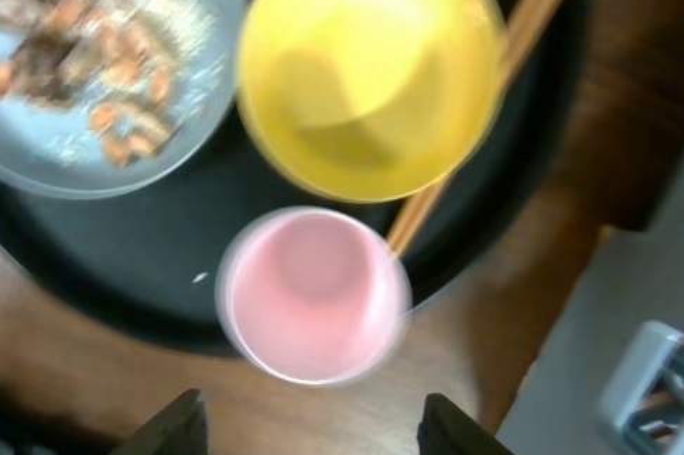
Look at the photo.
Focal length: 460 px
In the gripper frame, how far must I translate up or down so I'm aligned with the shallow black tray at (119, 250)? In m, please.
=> It's 0.048 m down.
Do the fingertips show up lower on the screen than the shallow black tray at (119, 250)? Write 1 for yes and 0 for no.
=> 1.
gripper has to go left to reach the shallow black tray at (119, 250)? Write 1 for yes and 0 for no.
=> 1
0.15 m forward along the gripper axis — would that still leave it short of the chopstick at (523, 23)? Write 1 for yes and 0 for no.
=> 1
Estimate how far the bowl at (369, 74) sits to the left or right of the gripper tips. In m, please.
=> About 0.031 m to the right.
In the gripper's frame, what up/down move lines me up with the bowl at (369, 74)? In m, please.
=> It's 0.053 m up in the gripper's frame.
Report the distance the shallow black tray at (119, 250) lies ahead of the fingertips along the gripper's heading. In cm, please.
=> Around 18.3 cm to go.
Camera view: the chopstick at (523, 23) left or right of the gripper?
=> Right!
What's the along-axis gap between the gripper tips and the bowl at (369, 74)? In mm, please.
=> 198 mm ahead.
